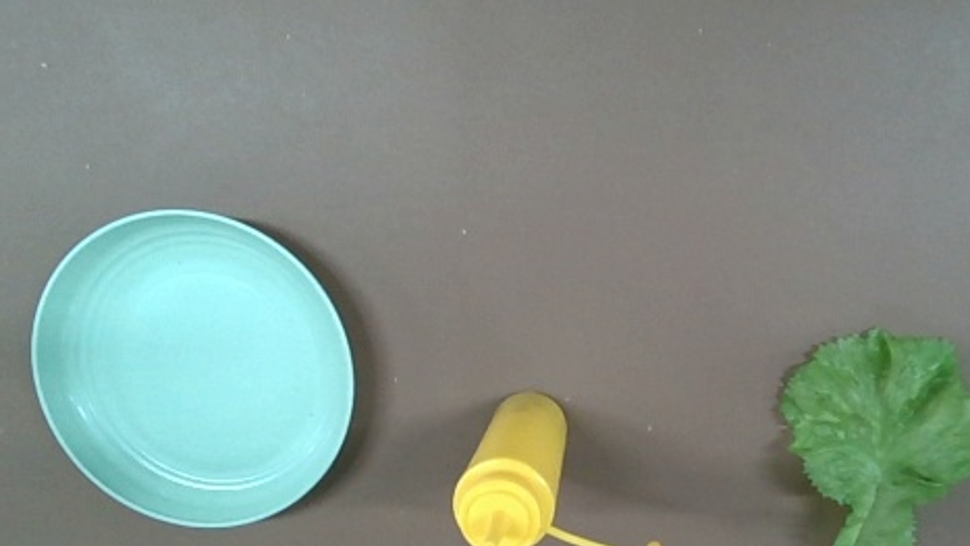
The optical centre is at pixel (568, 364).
Question: Relative to the camera, where is the yellow squeeze bottle? Axes are x right, y down, z forward; units are metres.
Answer: (-0.028, 0.061, 0.361)

Question: What is the 3D position of the lettuce leaf relative to the camera, given as x, y, z in metres with axes x right, y down, z forward?
Answer: (0.192, 0.033, 0.488)

